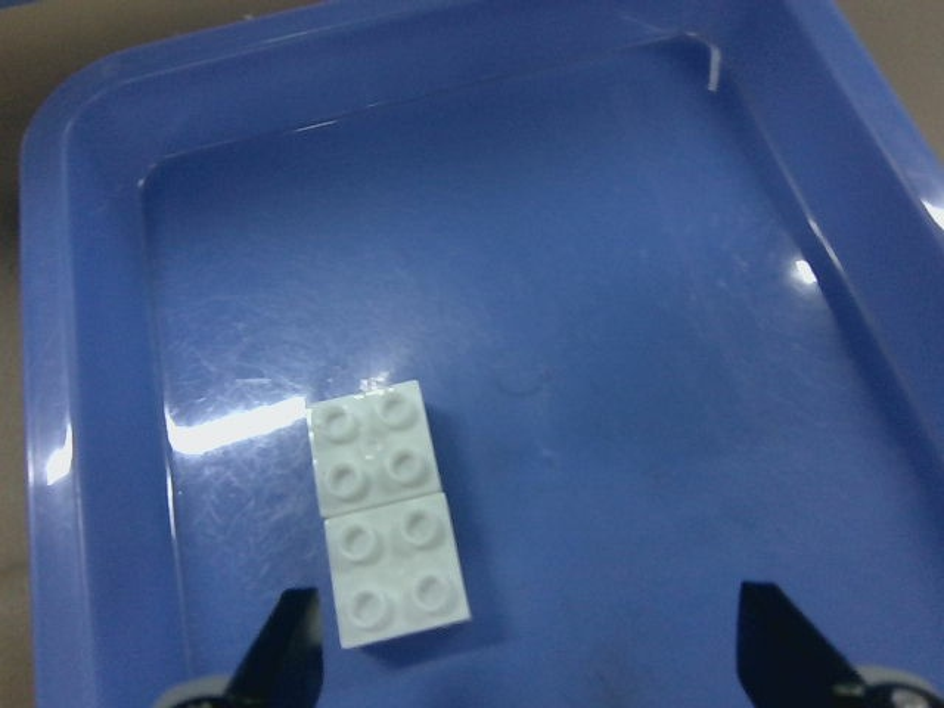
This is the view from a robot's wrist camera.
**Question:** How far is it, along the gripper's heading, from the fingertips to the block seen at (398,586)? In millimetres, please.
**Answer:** 13 millimetres.

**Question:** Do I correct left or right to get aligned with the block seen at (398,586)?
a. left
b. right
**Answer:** a.

